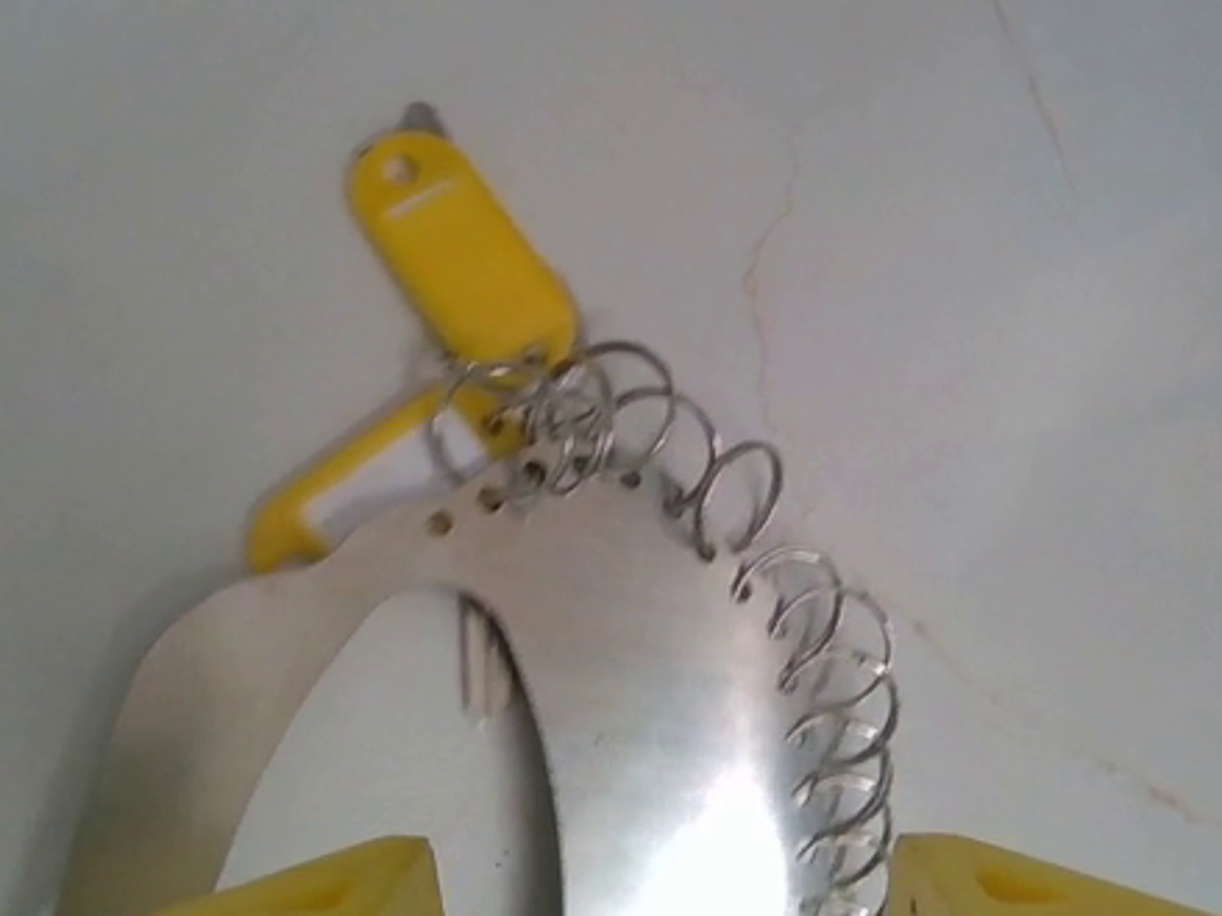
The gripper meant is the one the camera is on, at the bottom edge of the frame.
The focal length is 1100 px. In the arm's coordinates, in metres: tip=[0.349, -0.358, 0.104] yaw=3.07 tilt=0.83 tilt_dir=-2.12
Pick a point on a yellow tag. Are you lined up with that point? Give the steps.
Yellow tag: pixel (455, 249)
Going straight down, the gripper lands at: (419, 842)
Error right in the image ≈ -0.001 m
Error up in the image ≈ 0.096 m
Image right, in the arm's axes = (cos(yaw), sin(yaw)) = (cos(3.07), sin(3.07)) = (-0.997, 0.072)
Image up, in the arm's axes = (-sin(yaw), cos(yaw)) = (-0.072, -0.997)
Move = error right × image right + error up × image up = -0.001 × (-0.997, 0.072) + 0.096 × (-0.072, -0.997) = (-0.006, -0.096) m
Target = tip + move = (0.349, -0.358) + (-0.006, -0.096) = (0.343, -0.454) m
Length of the move = √((-0.006)² + (-0.096)²) = 0.096 m
Lined up (within 0.02 m)? 0.096 ≥ 0.02, so no
